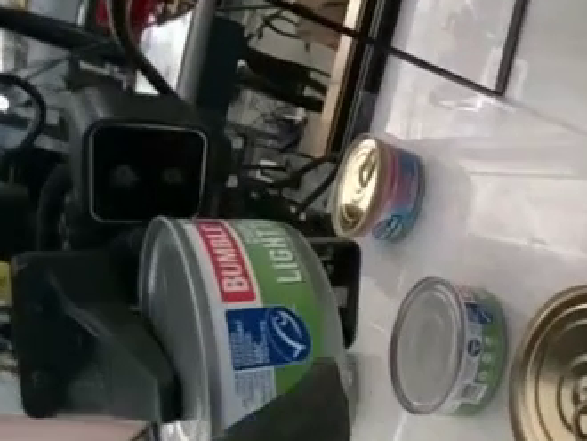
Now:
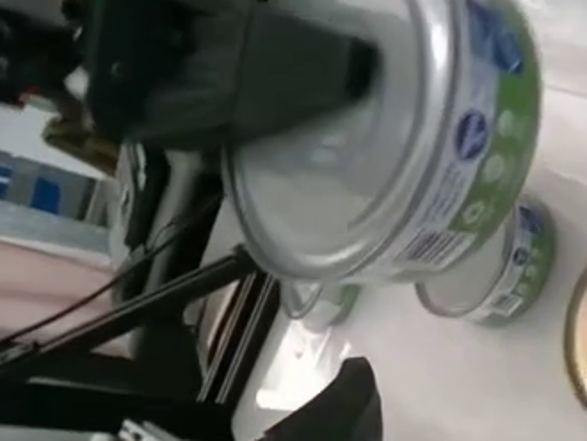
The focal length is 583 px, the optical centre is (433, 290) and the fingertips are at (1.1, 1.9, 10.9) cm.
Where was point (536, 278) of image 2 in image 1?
[494, 364]
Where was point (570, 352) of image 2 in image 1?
[517, 426]
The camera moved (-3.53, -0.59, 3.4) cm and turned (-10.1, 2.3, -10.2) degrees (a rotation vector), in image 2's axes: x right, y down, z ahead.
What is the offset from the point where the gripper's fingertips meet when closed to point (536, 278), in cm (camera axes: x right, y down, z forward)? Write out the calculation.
Match in image 1: (494, 364)
Lens distortion: small
Without the rotation = (494, 364) rotated by (10.1, -2.3, 10.2) degrees = (465, 269)
Shift in x = 465 - 536 = -71 px
Pixels from centre = 465 - 433 = 32 px
Depth = (focal length * move right - pixels from centre * move ahead) / shift = (583 * (-3.53) - 32 * 3.4) / (-71) = (-2057.99 - 108.8) / (-71) = -2166.79 / (-71) = 30.5 cm
Right of the camera = (x - centre x) * depth / focal length = (536 - 433) * 30.5 / 583 = 5.4 cm
Down from the camera = (y - centre y) * depth / focal length = (278 - 290) * 30.5 / 583 = -0.6 cm
Offset = (right, down, depth) - fingertips = (5.4, -0.6, 30.5) - (1.1, 1.9, 10.9) = (4.3, -2.5, 19.6) cm
If I closed now, would that point be between the fingertips? no
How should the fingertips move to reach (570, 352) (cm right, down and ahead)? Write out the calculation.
Match in image 1: (517, 426)
Lens distortion: small
Without the rotation = (517, 426) rotated by (10.1, -2.3, 10.2) degrees = (476, 331)
Shift in x = 476 - 570 = -94 px
Pixels from centre = 476 - 433 = 43 px
Depth = (focal length * move right - pixels from centre * move ahead) / shift = (583 * (-3.53) - 43 * 3.4) / (-94) = (-2057.99 - 146.2) / (-94) = -2204.19 / (-94) = 23.4 cm
Right of the camera = (x - centre x) * depth / focal length = (570 - 433) * 23.4 / 583 = 5.5 cm
Down from the camera = (y - centre y) * depth / focal length = (352 - 290) * 23.4 / 583 = 2.5 cm
Offset = (right, down, depth) - fingertips = (5.5, 2.5, 23.4) - (1.1, 1.9, 10.9) = (4.4, 0.6, 12.5) cm
If I closed now, would that point be between the fingertips? no
